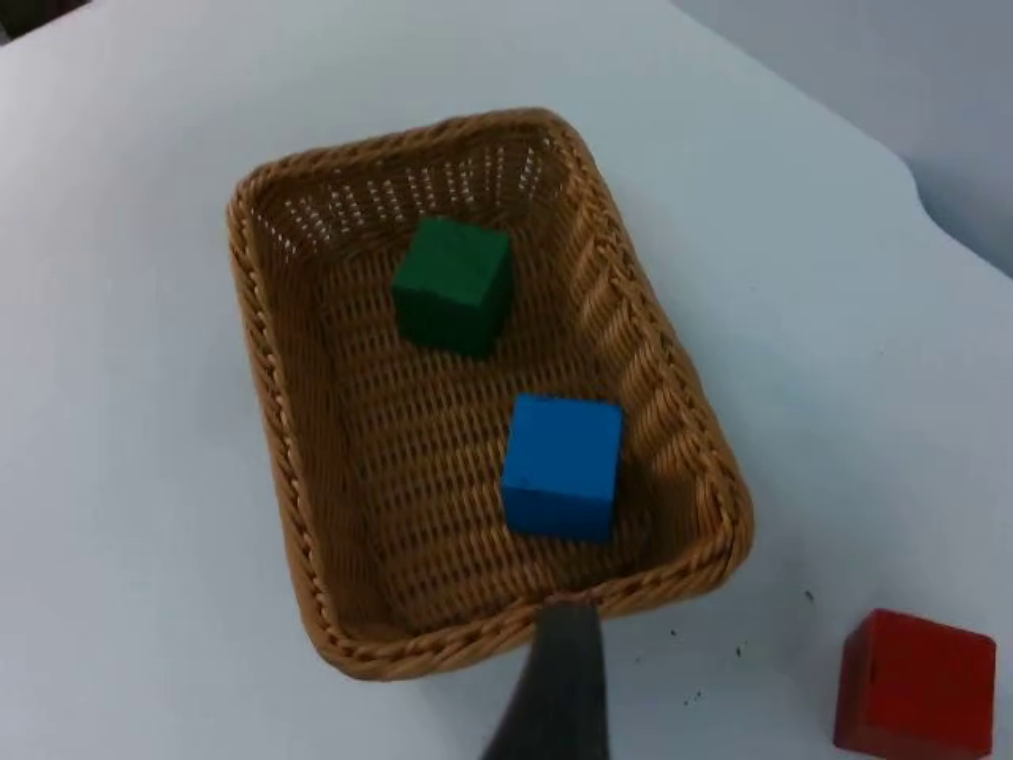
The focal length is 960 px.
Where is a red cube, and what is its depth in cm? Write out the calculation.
Pixel: (917, 684)
Opposite edges: (839, 679), (993, 696)
Span in the image = √((993 − 839)² + (696 − 679)²) = 155 px
True span ≈ 6.3 cm
Distance = focal length × true span / span in the image = 960 × 6.3 / 155 = 39.0 cm
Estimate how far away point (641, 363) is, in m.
0.470
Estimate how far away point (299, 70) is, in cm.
65.1
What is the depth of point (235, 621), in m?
0.461
